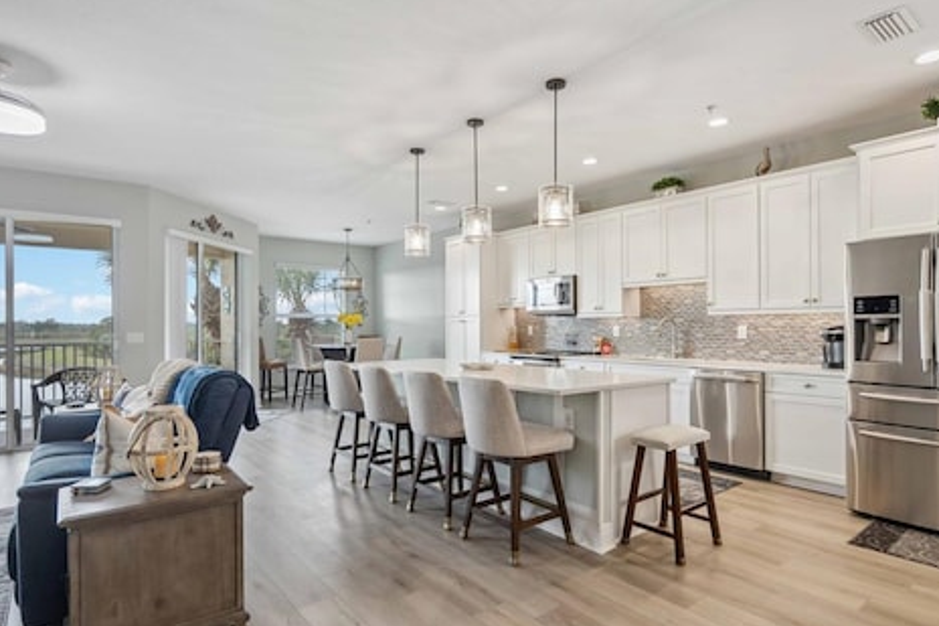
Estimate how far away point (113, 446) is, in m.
2.35
